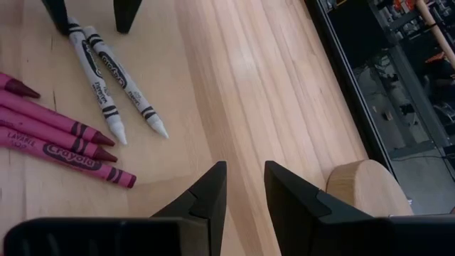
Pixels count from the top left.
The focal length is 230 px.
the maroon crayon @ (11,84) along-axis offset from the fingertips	23 millimeters
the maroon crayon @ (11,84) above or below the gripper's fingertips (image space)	above
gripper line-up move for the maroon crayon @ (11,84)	122 millimeters left, then 35 millimeters up
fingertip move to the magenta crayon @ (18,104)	118 millimeters left, then 26 millimeters up, then 18 millimeters forward
